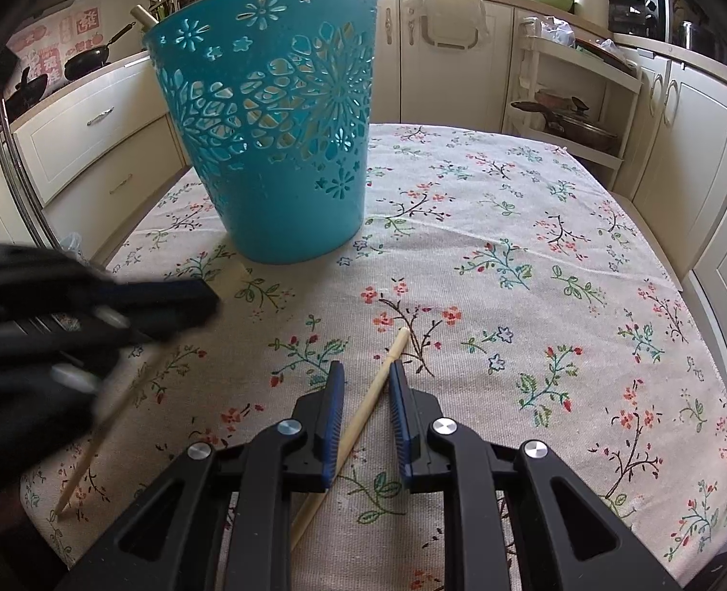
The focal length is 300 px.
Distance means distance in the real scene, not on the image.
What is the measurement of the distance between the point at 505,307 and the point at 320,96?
143mm

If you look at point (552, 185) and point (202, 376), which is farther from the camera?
point (552, 185)

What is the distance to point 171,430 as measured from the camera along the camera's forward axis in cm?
11.0

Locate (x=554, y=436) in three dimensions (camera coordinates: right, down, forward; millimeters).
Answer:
(84, 62, 100)

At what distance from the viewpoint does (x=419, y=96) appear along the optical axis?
847mm

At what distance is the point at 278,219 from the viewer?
0.155 m

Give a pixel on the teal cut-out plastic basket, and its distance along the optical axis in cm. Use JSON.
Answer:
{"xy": [272, 126], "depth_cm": 11.2}

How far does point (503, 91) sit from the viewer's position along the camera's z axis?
73.9 centimetres

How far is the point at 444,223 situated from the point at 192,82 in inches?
7.04

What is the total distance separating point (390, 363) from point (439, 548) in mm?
82

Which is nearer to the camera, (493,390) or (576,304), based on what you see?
(493,390)

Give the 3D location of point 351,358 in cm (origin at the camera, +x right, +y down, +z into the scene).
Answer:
(-0.5, 3.0, 13.6)

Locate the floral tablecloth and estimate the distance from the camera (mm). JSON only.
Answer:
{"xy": [536, 247], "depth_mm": 181}

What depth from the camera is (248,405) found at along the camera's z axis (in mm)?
122

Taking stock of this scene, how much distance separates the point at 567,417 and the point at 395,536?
92 mm

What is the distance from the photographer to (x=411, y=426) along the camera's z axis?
0.080 metres

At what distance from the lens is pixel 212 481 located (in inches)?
2.30

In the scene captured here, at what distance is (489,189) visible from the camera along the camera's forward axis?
233 millimetres

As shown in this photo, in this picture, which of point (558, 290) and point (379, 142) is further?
point (379, 142)
